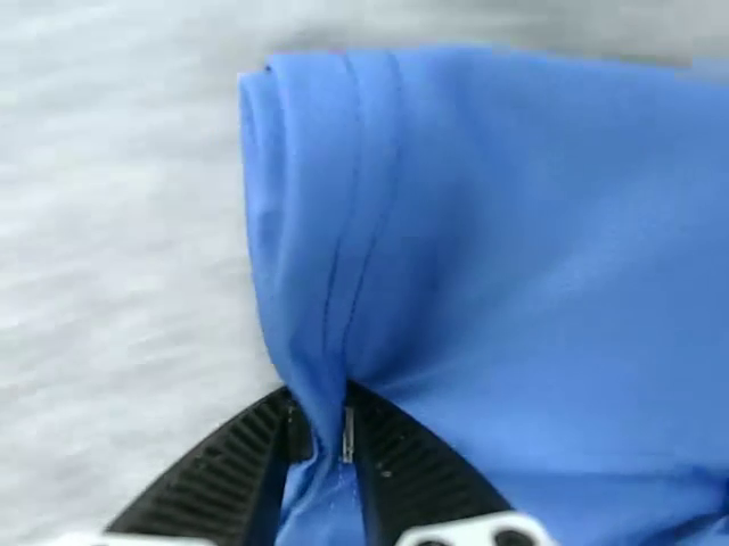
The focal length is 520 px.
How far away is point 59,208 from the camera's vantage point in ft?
0.34

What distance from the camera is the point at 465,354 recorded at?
12.6 centimetres

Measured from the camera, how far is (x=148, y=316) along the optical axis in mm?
119

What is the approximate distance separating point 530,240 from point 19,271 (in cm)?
11.1

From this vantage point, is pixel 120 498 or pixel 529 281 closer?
pixel 529 281

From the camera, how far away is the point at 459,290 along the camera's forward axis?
0.12m

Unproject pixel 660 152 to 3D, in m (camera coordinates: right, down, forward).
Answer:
(0.067, -0.025, 0.113)

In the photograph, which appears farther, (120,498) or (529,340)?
(120,498)

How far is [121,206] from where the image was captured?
10.4 cm

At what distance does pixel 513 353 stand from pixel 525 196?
0.04 meters

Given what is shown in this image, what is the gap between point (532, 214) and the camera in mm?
117

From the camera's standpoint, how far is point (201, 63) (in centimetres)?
9.4

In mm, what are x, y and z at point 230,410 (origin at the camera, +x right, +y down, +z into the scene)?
(-32, 37, 135)

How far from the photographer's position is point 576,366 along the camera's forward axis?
0.410 feet

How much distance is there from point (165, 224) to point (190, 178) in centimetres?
1.2

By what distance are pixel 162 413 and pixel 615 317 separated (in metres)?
0.12

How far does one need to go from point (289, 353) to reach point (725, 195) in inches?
4.06

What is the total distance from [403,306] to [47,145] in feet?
0.26

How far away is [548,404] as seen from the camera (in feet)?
0.41

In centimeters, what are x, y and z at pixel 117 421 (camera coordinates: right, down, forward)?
(-6.1, 4.0, 13.5)

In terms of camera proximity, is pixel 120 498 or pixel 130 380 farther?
pixel 120 498
